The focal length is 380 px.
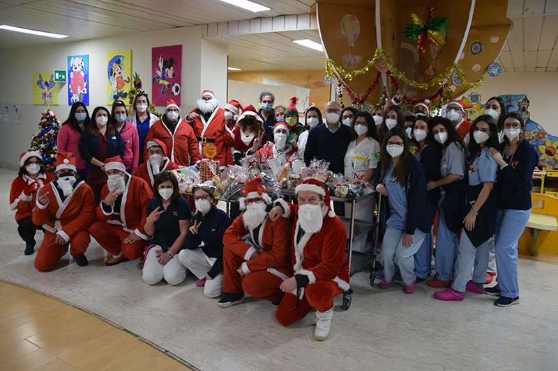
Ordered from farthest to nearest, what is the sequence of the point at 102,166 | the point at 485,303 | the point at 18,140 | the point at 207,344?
the point at 18,140 > the point at 102,166 > the point at 485,303 > the point at 207,344

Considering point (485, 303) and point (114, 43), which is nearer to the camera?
point (485, 303)

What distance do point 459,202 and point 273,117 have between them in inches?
102

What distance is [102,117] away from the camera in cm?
450

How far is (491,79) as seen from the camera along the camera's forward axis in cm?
975

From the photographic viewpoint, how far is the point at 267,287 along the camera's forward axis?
9.93 feet

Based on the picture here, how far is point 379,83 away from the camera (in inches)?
200

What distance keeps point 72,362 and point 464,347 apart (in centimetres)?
256

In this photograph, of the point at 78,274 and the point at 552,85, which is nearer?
the point at 78,274

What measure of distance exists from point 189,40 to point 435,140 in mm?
4933

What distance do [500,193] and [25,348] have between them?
147 inches

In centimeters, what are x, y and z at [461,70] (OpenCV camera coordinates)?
(212, -134, 446)

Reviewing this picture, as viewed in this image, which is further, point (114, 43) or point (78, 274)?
point (114, 43)

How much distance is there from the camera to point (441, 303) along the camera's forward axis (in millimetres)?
3348

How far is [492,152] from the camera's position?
125 inches

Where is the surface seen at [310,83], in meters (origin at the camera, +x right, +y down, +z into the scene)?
(0.93, -2.99, 11.20)

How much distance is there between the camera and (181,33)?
691 cm

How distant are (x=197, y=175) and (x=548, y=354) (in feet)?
10.9

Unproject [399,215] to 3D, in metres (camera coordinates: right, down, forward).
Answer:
(1.09, 0.27, 3.46)

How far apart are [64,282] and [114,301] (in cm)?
71

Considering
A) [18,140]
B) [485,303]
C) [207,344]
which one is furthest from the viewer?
[18,140]

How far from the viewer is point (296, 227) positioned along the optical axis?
2.93m

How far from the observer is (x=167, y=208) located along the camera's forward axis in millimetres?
3646
